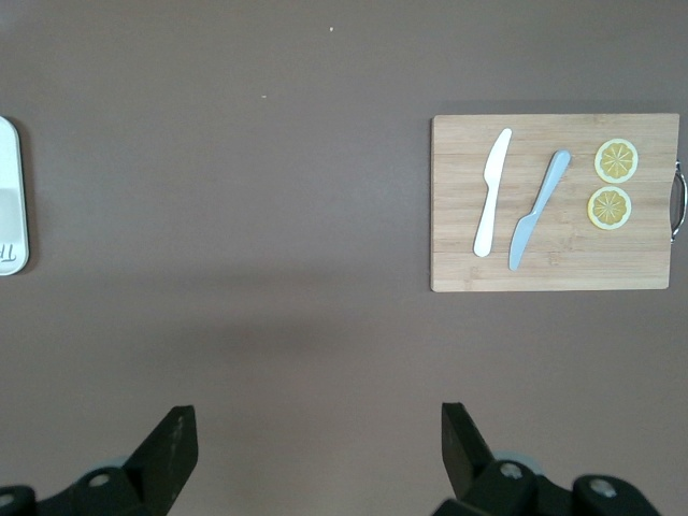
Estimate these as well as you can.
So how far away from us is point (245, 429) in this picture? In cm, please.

60.8 centimetres

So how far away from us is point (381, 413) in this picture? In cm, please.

60.5 centimetres

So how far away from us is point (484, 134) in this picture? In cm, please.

55.4 centimetres

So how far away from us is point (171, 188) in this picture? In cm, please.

57.7 centimetres

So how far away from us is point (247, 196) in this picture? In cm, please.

57.7 centimetres

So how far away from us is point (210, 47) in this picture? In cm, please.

55.9 centimetres

